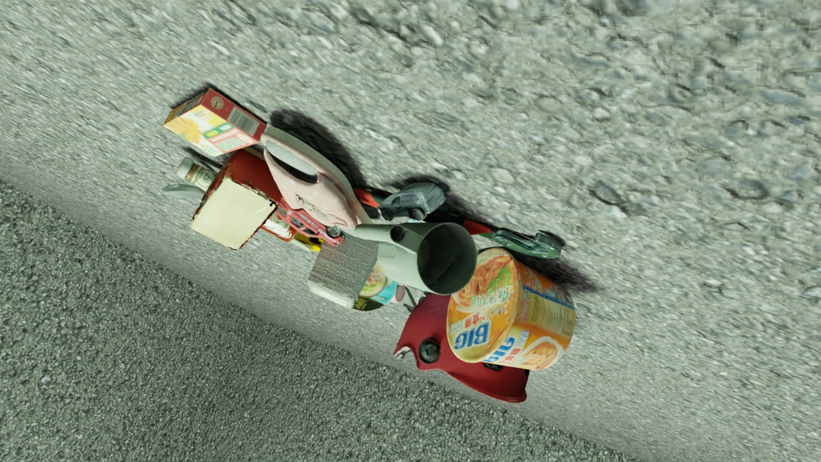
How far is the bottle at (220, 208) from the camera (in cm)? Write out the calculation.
Endpoints: (178, 165), (289, 241)
Physical span: about 21.3 cm
Span in the image = sqrt((289 - 178)^2 + (241 - 165)^2) = 135 px
Focal length: about 590 px
Depth = focal length * physical span / span in the image = 590 * 21.3 / 135 = 93.1 cm
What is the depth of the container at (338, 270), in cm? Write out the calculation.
Endpoints: (356, 237), (329, 300)
Physical span: about 11.2 cm
Span in the image = sqrt((356 - 329)^2 + (300 - 237)^2) = 69 px
Depth = focal length * physical span / span in the image = 590 * 11.2 / 69 = 95.8 cm
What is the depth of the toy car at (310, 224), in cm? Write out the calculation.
Endpoints: (278, 204), (338, 245)
Physical span: about 11.0 cm
Span in the image = sqrt((338 - 278)^2 + (245 - 204)^2) = 73 px
Depth = focal length * physical span / span in the image = 590 * 11.0 / 73 = 88.9 cm
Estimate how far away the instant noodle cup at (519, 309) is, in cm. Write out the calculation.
Endpoints: (447, 311), (575, 311)
Physical span: about 16.8 cm
Span in the image = 575 - 447 = 128 px
Depth = focal length * physical span / span in the image = 590 * 16.8 / 128 = 77.4 cm
